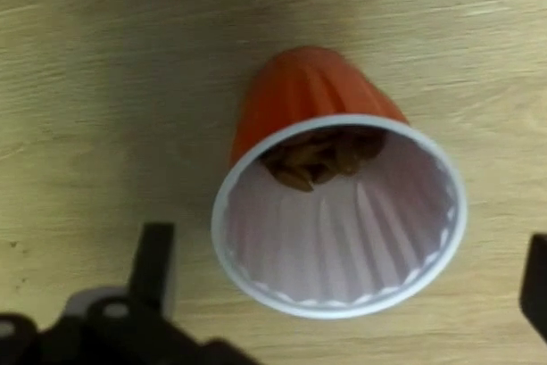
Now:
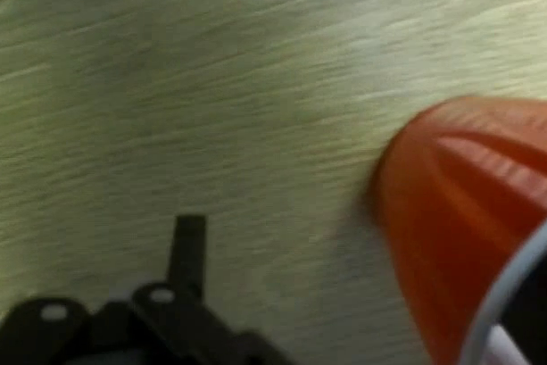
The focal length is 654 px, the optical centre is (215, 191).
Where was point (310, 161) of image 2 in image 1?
[205, 78]
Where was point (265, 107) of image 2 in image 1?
[177, 42]
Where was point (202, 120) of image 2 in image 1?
[136, 47]
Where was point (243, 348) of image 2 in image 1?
on the gripper
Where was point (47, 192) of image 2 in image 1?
[38, 83]
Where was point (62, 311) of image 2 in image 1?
on the gripper
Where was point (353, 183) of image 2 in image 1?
[233, 94]
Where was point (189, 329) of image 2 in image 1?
on the gripper
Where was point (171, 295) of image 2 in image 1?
on the gripper
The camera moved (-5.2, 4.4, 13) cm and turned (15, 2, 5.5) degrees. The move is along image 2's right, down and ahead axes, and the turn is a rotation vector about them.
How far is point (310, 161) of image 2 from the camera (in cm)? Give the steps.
Match in image 1: (205, 78)
Lens distortion: small
With the camera's turn undone = (205, 78) rotated by (-15, -2, -5.5) degrees = (180, 253)
Parallax in x = 180 - 310 = -130 px
Pixels from centre = 180 - 215 = -35 px
Depth = (focal length · move right - pixels from centre · move ahead) / parallax = (654 · (-5.2) - (-35) · 13) / (-130) = (-3400.8 - (-455)) / (-130) = -2945.8 / (-130) = 22.7 cm
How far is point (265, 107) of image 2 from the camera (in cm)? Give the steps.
Match in image 1: (177, 42)
Lens distortion: small
With the camera's turn undone = (177, 42) rotated by (-15, -2, -5.5) degrees = (149, 221)
Parallax in x = 149 - 265 = -116 px
Pixels from centre = 149 - 215 = -66 px
Depth = (focal length · move right - pixels from centre · move ahead) / parallax = (654 · (-5.2) - (-66) · 13) / (-116) = (-3400.8 - (-858)) / (-116) = -2542.8 / (-116) = 21.9 cm
